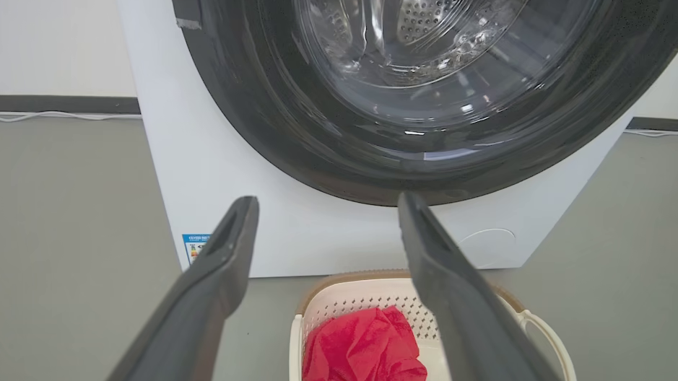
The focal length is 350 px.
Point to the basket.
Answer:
(341, 308)

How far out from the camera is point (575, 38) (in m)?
0.409

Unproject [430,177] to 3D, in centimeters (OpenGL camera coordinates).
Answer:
(12.1, 1.7, -47.3)

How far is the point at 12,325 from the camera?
50.1 centimetres

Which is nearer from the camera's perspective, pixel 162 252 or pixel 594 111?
pixel 594 111

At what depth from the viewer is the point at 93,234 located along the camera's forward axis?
0.642 m

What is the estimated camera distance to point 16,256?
0.583 meters

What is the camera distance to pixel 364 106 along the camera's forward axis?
42.5 cm

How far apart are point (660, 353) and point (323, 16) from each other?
830 mm

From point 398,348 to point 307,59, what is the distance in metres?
0.371

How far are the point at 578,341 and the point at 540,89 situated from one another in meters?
0.484

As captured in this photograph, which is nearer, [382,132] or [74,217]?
[382,132]

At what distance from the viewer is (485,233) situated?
0.617 meters

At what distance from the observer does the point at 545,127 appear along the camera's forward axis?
44.3 cm

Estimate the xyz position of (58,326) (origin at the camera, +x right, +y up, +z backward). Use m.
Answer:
(-0.417, -0.203, -0.513)

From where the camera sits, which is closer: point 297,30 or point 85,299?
point 297,30

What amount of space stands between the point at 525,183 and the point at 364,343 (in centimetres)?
33.6

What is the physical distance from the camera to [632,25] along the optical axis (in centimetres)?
36.6
